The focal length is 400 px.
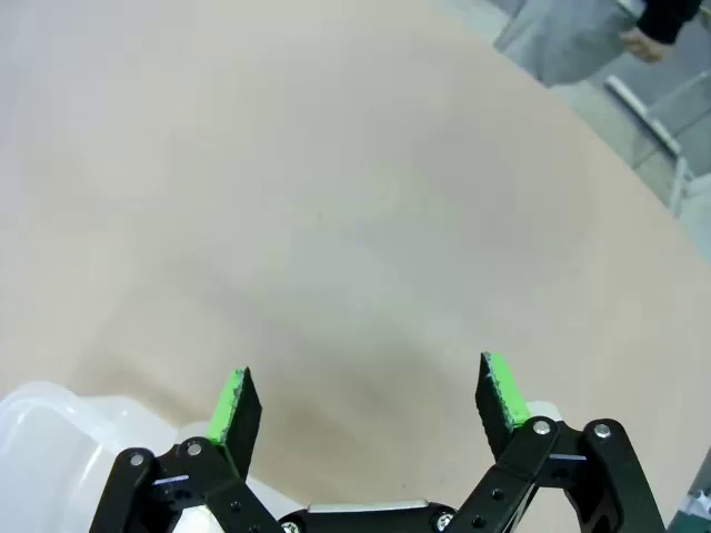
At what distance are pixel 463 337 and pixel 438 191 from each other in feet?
0.318

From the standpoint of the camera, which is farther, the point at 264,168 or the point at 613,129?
the point at 613,129

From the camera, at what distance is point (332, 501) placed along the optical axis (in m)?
0.230

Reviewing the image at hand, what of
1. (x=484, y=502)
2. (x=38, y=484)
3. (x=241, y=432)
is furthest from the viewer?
(x=38, y=484)

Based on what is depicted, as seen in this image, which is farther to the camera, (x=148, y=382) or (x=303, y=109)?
(x=303, y=109)

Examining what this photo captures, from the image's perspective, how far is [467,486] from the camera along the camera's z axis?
0.795ft

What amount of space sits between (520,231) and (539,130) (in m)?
0.087

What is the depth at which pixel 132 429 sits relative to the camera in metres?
0.217

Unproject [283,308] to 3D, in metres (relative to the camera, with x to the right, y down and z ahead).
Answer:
(-0.043, 0.020, 0.239)

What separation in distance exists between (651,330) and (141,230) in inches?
15.78

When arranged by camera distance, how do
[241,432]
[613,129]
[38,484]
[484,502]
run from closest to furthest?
[484,502], [241,432], [38,484], [613,129]

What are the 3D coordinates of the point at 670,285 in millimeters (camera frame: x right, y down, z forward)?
(287, 11, 289)

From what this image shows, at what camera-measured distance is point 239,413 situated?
0.379ft

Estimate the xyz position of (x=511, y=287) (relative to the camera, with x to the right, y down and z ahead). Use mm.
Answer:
(105, 9, 260)

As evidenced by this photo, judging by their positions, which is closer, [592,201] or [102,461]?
[102,461]

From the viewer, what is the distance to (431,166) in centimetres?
26.2

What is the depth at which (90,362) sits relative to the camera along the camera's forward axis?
218mm

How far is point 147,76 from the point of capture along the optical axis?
24.2 cm

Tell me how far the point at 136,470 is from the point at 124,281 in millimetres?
176

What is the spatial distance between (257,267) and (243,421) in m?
0.135

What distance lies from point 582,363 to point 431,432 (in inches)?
5.00

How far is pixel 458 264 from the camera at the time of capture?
257 mm

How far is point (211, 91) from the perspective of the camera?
0.810ft
